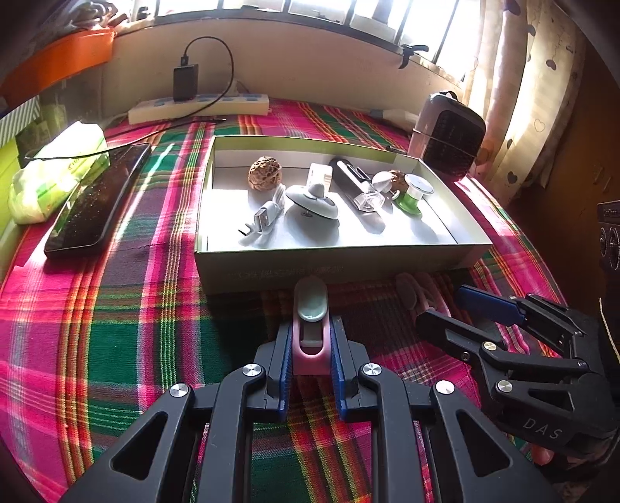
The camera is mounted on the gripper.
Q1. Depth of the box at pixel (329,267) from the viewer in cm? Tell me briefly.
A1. 13.5 centimeters from the camera.

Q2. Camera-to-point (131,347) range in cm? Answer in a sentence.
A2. I'd estimate 9.9 centimeters.

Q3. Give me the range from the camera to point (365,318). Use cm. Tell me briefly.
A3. 14.4 centimeters from the camera.

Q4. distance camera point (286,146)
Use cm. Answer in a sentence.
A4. That's 21.3 centimeters.

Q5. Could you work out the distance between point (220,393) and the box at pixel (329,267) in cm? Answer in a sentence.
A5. They're about 9.0 centimeters apart.

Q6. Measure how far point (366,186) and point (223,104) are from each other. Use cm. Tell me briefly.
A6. Best guess: 29.2 centimeters.

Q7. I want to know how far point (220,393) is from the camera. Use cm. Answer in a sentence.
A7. I'd say 6.5 centimeters.

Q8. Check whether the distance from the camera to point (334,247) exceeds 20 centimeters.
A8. no

